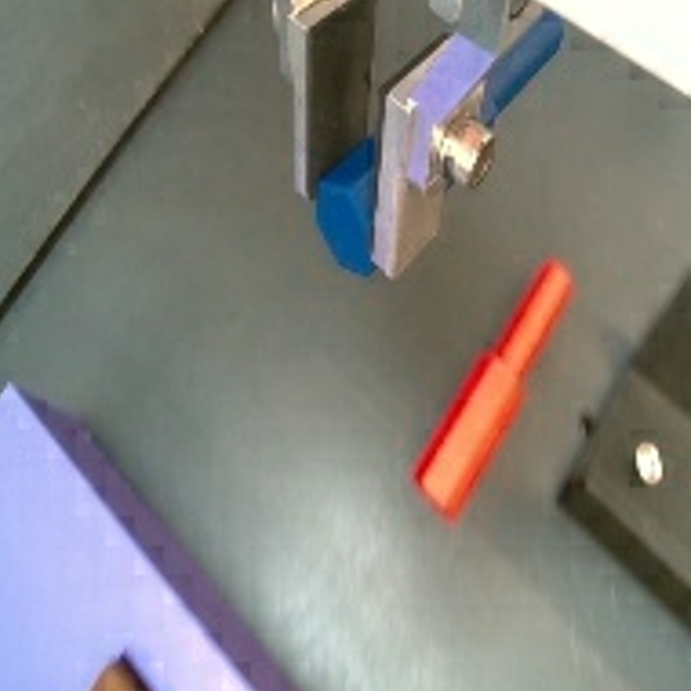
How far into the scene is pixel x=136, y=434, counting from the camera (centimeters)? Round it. Maybe 29 cm.
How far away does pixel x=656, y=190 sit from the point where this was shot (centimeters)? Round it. 29 cm.
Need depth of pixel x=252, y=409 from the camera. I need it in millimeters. Roughly 284 mm.
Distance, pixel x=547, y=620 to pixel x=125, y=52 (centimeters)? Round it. Close to 31 cm.
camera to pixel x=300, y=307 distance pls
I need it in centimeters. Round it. Roughly 29 cm.
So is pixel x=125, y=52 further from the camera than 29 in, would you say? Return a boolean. False
